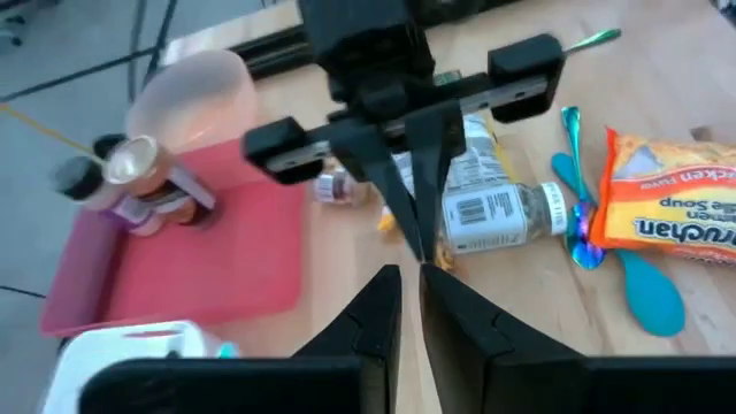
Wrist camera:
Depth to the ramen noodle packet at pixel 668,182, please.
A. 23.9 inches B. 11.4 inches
B
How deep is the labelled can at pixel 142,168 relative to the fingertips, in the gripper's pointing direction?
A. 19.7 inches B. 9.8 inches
B
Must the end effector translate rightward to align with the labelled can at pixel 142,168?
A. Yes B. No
B
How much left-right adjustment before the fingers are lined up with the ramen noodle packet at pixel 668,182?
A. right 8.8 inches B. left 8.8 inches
A
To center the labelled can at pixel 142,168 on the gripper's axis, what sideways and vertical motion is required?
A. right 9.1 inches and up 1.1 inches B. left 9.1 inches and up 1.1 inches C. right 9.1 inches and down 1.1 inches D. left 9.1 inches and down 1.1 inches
D
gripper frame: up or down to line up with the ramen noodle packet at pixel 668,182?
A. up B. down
B
